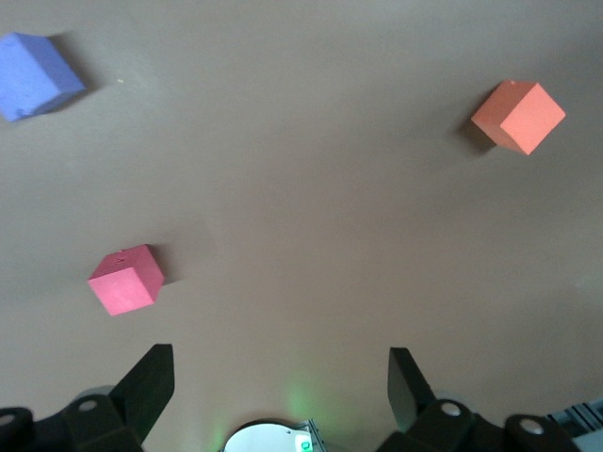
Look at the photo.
How far should the hand move laterally to line up with the purple cube in cm?
Left by 24.7 cm

Determine how far the end effector tips are from the orange block. (Unit: cm)
40.7 cm

The purple cube: how far above or below the gripper axis, as the wrist camera sees it in cm?
Up by 19.3 cm

how much further does the gripper need to advance to be level with the purple cube
(Unit: cm)
19.8 cm

